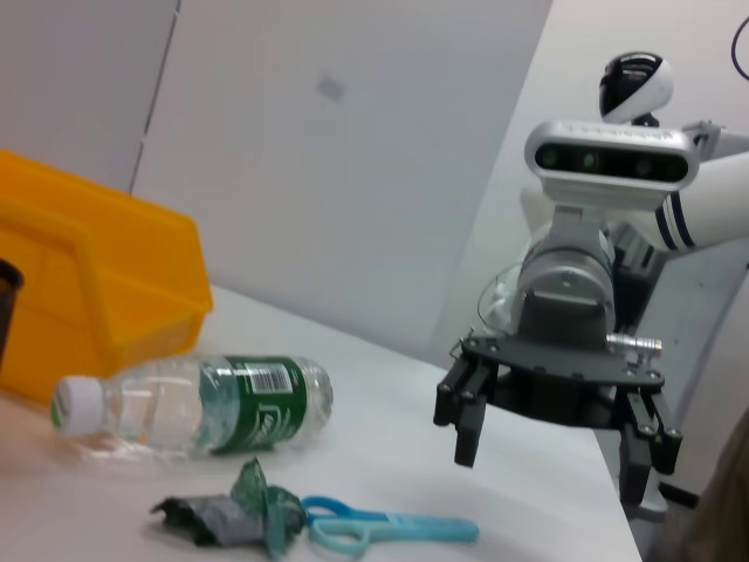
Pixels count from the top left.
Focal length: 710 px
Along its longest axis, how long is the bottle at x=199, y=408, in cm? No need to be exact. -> 18 cm
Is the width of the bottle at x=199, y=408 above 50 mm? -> yes
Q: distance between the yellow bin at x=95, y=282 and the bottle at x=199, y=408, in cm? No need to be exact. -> 9 cm
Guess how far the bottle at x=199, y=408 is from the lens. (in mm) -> 416 mm
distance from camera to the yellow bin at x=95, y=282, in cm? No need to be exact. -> 41 cm
